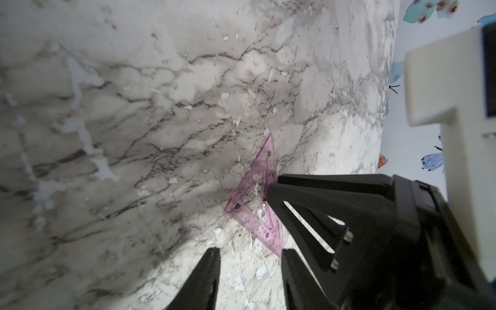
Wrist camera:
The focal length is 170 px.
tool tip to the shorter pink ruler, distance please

6.7 centimeters.

